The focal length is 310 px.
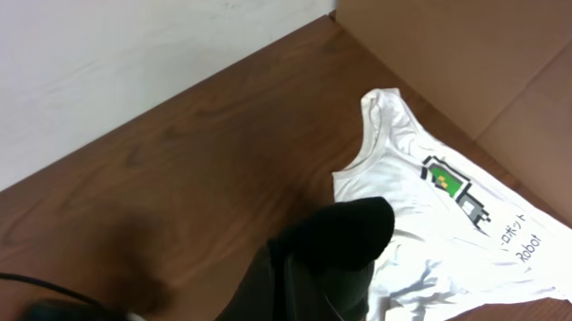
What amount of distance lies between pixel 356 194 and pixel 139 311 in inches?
15.44

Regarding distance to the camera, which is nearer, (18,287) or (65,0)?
(65,0)

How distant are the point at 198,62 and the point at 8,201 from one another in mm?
448

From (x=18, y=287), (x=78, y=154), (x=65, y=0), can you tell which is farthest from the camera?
(x=78, y=154)

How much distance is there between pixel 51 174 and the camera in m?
0.59

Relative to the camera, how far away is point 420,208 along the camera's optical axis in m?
0.51

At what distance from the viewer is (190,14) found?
1.767ft

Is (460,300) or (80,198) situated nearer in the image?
(460,300)

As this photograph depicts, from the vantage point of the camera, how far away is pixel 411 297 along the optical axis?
0.45 m

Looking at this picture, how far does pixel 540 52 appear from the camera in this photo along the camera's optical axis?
40.4 centimetres

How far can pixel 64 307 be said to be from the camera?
0.29m

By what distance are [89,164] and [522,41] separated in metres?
0.74

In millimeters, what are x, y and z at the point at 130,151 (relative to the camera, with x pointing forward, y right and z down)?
(599, -307, -19)

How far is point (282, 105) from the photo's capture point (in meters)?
0.63

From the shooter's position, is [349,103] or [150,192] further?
[349,103]

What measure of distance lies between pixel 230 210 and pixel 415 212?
1.014 feet

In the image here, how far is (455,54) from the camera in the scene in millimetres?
506

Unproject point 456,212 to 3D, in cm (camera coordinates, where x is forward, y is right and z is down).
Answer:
(50.3, 27.6, 8.4)

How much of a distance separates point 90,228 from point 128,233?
0.238ft

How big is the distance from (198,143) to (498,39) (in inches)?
20.41

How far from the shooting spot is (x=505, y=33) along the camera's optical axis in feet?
1.40

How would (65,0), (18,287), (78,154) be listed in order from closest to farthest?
(65,0)
(18,287)
(78,154)

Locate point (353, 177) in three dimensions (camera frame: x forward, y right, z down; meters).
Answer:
(0.545, 0.118, 0.030)
